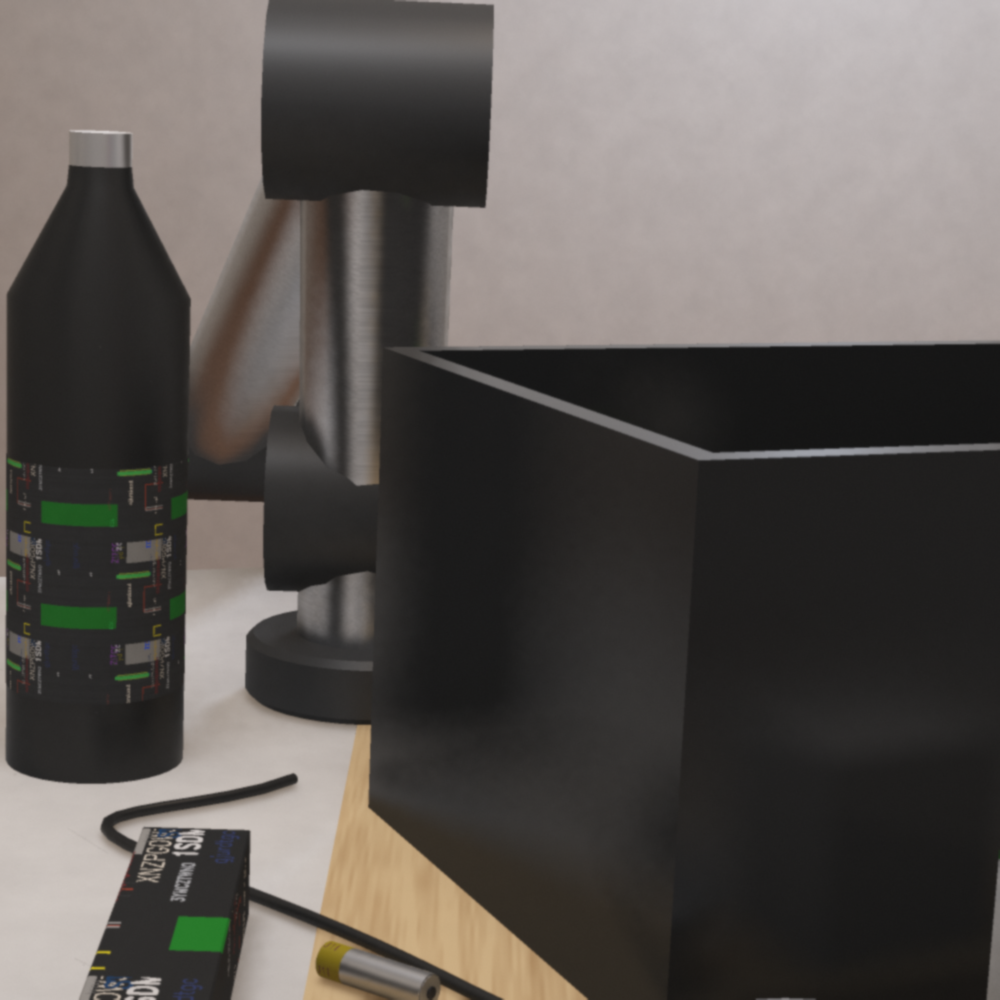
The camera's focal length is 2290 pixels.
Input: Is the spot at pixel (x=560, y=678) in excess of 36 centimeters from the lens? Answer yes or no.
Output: yes
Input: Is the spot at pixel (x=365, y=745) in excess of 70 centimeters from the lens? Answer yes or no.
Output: yes
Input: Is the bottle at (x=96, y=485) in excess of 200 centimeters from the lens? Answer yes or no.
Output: no
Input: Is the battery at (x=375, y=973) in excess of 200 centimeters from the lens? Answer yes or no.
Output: no
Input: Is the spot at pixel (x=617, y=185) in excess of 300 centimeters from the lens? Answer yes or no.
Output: yes
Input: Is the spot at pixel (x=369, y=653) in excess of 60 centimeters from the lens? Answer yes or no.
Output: yes
